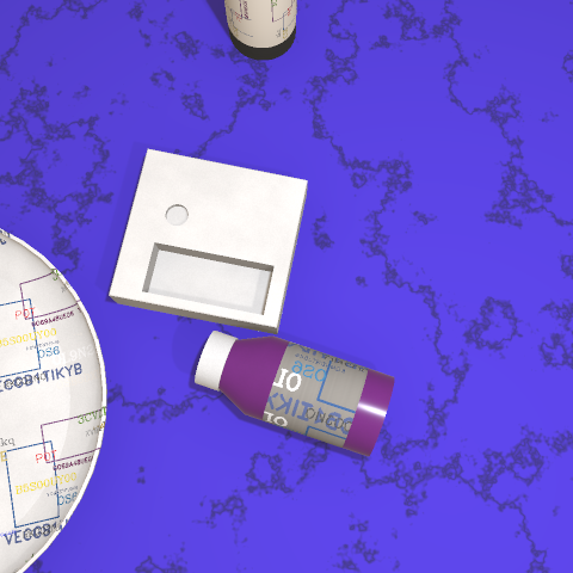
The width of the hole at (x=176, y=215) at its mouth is 1.3 cm.
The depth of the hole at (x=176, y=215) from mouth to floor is 0.3 cm.
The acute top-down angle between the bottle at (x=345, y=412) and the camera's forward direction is 69 degrees.
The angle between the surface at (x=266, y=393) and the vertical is 64 degrees.
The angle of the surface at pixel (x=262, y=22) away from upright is 0 degrees.
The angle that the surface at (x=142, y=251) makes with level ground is 0 degrees.
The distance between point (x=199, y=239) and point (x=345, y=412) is 12.7 cm.
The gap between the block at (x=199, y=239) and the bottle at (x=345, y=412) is 0.5 cm.
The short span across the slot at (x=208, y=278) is 2.9 cm.
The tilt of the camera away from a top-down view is 13 degrees.
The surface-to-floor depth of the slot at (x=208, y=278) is 1.5 cm.
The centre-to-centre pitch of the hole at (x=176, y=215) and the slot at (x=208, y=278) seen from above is 4.1 cm.
